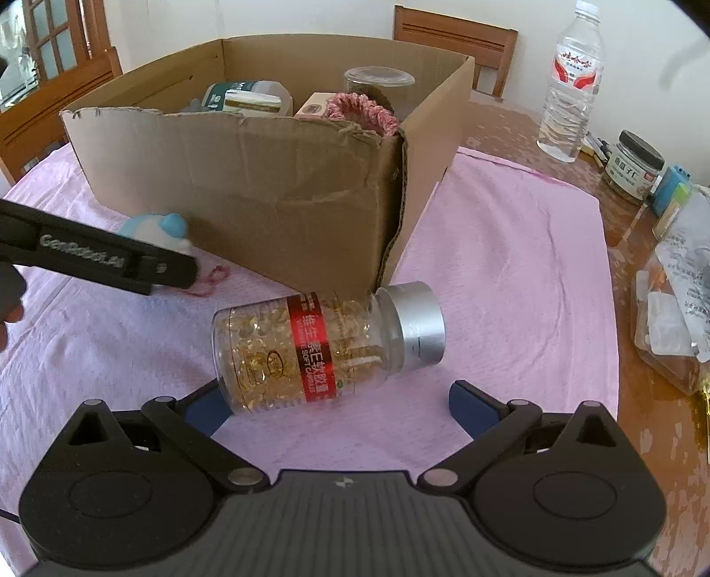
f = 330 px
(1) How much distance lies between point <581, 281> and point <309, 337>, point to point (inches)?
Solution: Around 7.9 in.
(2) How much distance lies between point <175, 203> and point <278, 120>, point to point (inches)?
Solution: Around 3.9 in.
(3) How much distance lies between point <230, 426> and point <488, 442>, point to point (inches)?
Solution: Around 4.4 in.
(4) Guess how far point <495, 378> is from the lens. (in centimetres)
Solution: Around 15.2 cm.
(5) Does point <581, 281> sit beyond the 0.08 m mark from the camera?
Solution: Yes.
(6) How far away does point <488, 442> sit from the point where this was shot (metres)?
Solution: Around 0.067 m.
